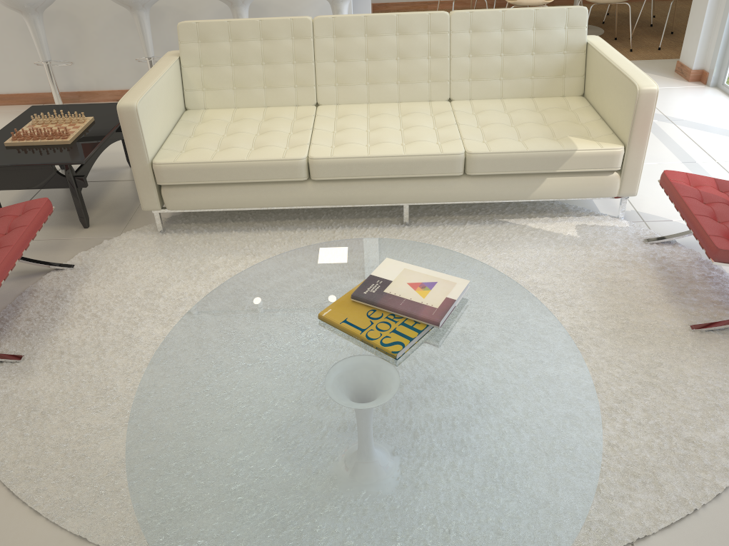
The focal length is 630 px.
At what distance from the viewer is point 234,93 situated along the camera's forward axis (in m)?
3.67

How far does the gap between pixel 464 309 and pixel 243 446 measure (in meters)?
0.85

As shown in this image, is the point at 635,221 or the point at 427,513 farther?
the point at 635,221

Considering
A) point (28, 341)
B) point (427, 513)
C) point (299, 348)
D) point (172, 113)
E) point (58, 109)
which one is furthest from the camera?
point (58, 109)

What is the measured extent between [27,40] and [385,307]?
448cm

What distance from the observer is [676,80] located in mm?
5158

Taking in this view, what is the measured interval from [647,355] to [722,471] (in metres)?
0.54

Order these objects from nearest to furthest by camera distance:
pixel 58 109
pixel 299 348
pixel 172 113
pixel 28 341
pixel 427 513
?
pixel 427 513 → pixel 299 348 → pixel 28 341 → pixel 172 113 → pixel 58 109

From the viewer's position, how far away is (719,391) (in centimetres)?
231

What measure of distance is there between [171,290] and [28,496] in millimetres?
1111

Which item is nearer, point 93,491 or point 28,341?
point 93,491

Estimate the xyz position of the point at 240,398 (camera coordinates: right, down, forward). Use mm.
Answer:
(-352, 357, 1825)

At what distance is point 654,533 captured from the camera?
188 centimetres

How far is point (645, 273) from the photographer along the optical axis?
2.93 m

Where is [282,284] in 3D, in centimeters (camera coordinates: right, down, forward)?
(-30, 4, 228)

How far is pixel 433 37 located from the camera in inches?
140

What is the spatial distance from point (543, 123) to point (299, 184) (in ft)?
4.48

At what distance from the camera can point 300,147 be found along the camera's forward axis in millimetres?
3209

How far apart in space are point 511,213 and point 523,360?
166 cm

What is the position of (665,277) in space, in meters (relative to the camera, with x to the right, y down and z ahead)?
(1.37, 0.02, 2.89)

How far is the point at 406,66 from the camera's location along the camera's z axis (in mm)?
3606

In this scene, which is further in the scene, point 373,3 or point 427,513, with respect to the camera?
point 373,3

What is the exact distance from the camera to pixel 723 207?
2.67m
